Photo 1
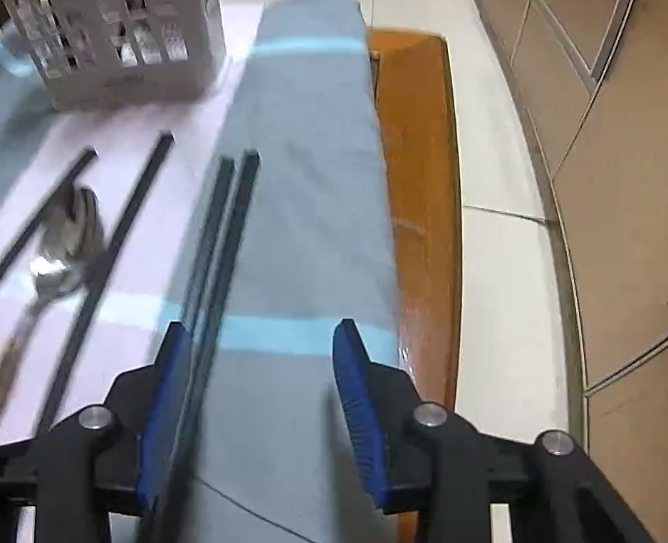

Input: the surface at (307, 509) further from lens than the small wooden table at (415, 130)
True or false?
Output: false
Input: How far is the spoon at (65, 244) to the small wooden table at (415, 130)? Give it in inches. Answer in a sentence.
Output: The actual distance between the spoon at (65, 244) and the small wooden table at (415, 130) is close to 7.9 inches.
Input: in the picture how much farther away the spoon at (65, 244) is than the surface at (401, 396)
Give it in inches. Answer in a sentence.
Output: The front-to-back separation from the surface at (401, 396) back to the spoon at (65, 244) is 3.3 inches.
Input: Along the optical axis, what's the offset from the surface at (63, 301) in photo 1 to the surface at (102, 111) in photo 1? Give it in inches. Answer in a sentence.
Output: The surface at (102, 111) in photo 1 is farther from the camera than the surface at (63, 301) in photo 1 by 3.0 inches.
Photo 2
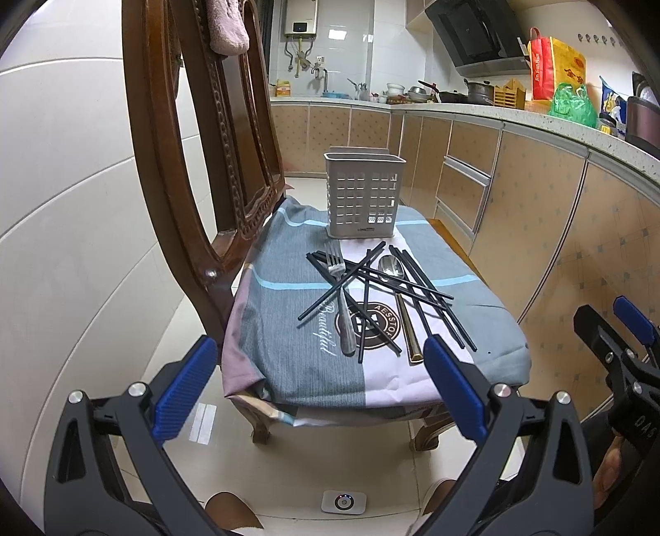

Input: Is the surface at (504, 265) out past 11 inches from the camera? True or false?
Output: true
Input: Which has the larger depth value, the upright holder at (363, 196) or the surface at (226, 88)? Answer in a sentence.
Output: Of the upright holder at (363, 196) and the surface at (226, 88), the more remote from the camera is the upright holder at (363, 196).
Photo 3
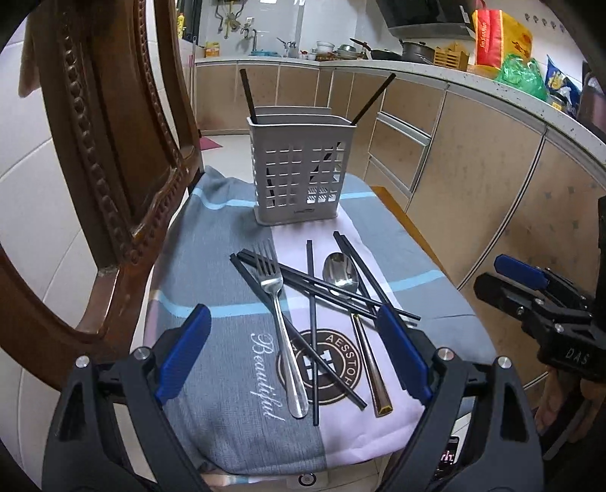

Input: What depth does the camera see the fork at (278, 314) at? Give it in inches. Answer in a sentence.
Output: As far as I can tell, the fork at (278, 314) is 9.4 inches from the camera.
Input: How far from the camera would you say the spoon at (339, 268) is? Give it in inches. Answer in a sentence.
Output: The spoon at (339, 268) lies at roughly 11.0 inches from the camera.
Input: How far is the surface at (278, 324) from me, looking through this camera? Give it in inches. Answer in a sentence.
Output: The surface at (278, 324) has a depth from the camera of 9.1 inches.
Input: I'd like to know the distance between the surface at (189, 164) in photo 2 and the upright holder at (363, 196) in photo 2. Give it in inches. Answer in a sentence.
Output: From the surface at (189, 164) in photo 2 to the upright holder at (363, 196) in photo 2 it is 31.1 inches.
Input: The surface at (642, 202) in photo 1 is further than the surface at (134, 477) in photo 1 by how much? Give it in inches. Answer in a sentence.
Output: Compared with the surface at (134, 477) in photo 1, the surface at (642, 202) in photo 1 is farther from the lens by 16.1 inches.
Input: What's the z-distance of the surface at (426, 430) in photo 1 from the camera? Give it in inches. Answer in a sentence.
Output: Looking through the camera, the surface at (426, 430) in photo 1 is about 3.1 inches away.
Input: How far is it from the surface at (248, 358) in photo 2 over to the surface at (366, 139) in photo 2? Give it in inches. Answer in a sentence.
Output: A string stretched from the surface at (248, 358) in photo 2 to the surface at (366, 139) in photo 2 would measure 92.9 inches.
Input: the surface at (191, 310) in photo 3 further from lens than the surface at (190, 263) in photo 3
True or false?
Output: false
